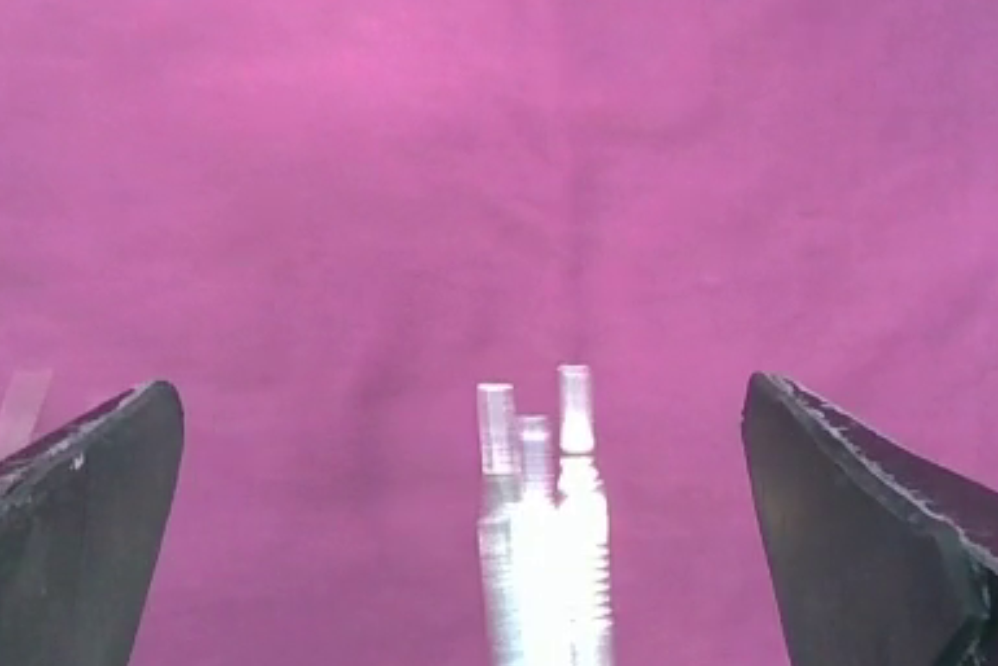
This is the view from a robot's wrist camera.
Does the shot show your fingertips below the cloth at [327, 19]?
Yes.
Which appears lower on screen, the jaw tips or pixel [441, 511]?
Pixel [441, 511] is lower in the shot.
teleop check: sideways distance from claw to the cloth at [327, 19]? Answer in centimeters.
Something like 3.9 centimeters to the left.
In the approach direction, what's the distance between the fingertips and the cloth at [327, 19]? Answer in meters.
Roughly 0.129 meters ahead of the tips.
